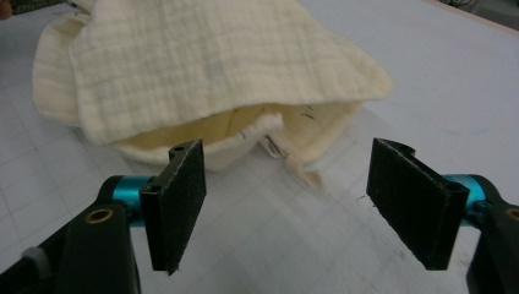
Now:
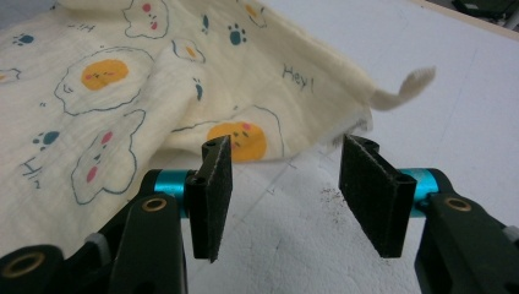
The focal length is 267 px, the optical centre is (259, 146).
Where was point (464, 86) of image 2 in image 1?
out of view
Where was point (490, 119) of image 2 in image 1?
out of view
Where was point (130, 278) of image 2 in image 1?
on the gripper
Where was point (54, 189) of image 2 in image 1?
hidden
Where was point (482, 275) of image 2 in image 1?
on the gripper
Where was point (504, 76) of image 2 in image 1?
out of view
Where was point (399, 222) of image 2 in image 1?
on the gripper
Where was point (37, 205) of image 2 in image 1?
hidden
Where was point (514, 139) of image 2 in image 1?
out of view
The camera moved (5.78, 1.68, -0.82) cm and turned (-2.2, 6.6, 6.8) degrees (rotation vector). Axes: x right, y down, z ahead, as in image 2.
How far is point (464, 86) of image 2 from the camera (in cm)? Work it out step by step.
In image 1: out of view, so can't triangulate
Estimated depth ≈ 23.1 cm
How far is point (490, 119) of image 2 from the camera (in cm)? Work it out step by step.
In image 1: out of view, so can't triangulate
Estimated depth ≈ 20.9 cm
